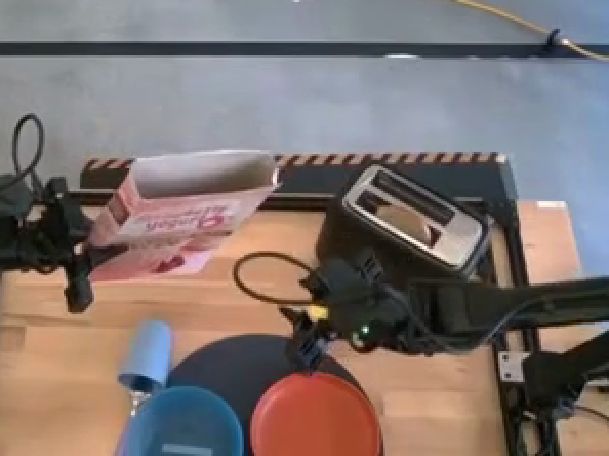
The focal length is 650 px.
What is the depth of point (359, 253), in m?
0.854
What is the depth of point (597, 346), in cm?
82.2
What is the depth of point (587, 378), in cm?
86.4
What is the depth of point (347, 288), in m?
0.723
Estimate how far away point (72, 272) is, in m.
0.864
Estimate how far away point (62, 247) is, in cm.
82.0
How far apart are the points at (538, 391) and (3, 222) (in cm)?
74.3
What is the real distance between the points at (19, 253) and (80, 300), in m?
0.096
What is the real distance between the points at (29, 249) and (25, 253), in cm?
0.8
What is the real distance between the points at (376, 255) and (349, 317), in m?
0.175
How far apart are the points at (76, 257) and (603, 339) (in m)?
0.675
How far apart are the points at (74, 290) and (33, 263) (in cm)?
6.4
